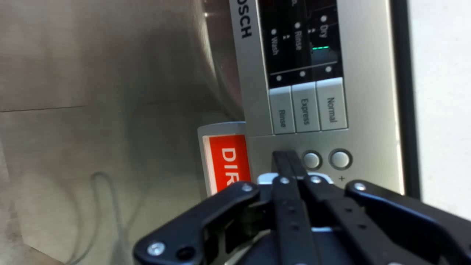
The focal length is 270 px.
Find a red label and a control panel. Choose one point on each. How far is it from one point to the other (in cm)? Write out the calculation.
Red label: at (229, 162), depth ≈ 22.3 cm
Control panel: at (368, 110), depth ≈ 15.6 cm
Gap across the image ≈ 9.0 cm
Depth gap = 22.3 - 15.6 = 6.7 cm
Total distance = √(gap across the image² + depth gap²) = √(9.0² + 6.7²) = 11.2 cm
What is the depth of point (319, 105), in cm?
16.7
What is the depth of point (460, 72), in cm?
13.5
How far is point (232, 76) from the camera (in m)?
0.22
